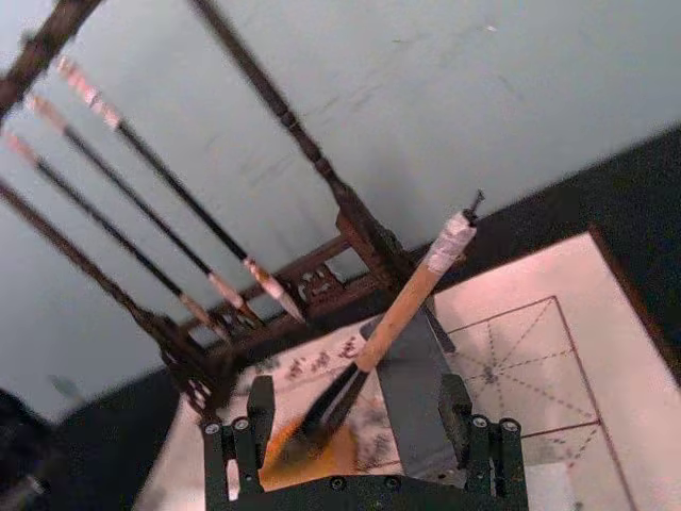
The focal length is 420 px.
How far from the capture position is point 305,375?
41.8 centimetres

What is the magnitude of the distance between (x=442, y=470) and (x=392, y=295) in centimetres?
16.3

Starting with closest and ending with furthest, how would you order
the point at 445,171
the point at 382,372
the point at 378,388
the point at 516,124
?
the point at 382,372, the point at 378,388, the point at 516,124, the point at 445,171

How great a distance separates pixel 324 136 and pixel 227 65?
0.361 feet

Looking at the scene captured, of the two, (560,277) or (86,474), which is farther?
(86,474)

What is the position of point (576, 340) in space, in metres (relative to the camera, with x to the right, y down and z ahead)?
(0.151, 0.054, 0.264)

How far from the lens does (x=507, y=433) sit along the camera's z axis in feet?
0.44

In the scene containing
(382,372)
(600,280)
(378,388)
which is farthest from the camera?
(378,388)

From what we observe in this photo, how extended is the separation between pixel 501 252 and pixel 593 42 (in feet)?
0.60

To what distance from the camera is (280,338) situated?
1.639ft

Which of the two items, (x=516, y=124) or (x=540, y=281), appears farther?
(x=516, y=124)

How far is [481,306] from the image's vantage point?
33.7cm

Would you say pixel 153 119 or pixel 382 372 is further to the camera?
pixel 153 119

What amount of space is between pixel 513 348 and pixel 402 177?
0.21 metres

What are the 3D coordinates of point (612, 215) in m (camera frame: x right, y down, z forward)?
(0.215, -0.032, 0.326)

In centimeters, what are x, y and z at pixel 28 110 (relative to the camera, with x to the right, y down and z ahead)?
(-33.3, -15.7, 44.6)

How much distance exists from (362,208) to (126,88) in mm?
280

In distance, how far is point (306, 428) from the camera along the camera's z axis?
29.7cm

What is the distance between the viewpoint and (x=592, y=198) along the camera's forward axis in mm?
354

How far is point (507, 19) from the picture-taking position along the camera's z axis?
331 mm

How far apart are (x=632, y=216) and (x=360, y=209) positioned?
206mm

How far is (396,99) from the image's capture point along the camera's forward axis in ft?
1.25

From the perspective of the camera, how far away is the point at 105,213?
0.52 metres
